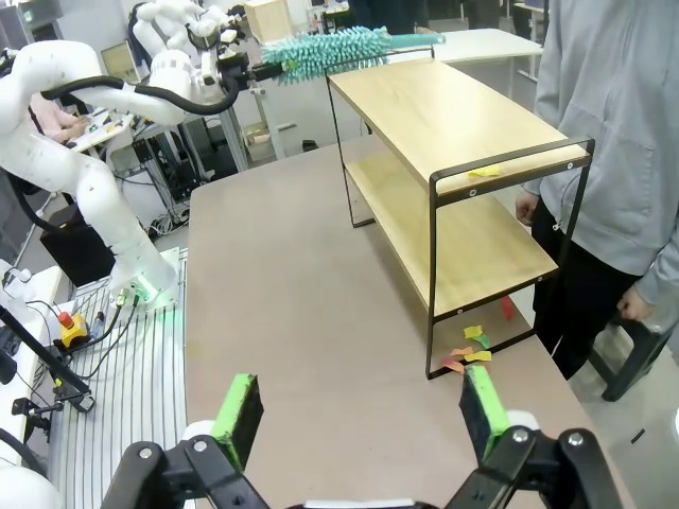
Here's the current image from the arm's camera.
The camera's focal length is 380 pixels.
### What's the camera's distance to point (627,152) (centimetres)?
Approx. 50.2 cm

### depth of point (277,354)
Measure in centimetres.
Approx. 64.9 cm

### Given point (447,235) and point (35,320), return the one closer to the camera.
Point (447,235)

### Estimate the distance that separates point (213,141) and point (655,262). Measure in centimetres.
Approx. 286.8 cm

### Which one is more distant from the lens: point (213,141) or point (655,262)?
Point (213,141)

